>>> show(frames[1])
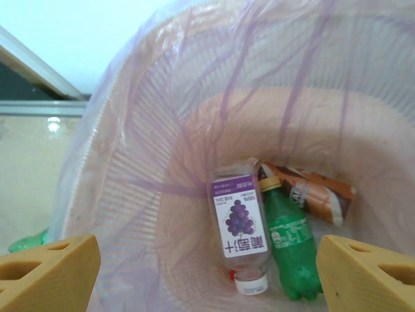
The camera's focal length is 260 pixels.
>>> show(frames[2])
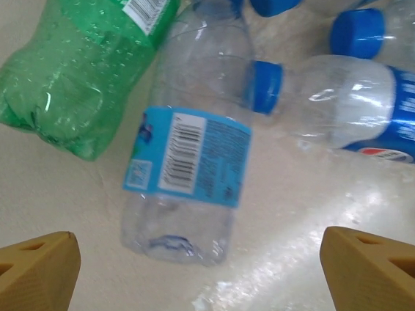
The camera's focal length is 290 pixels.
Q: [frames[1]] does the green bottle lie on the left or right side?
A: Right.
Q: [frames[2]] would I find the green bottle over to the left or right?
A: Left.
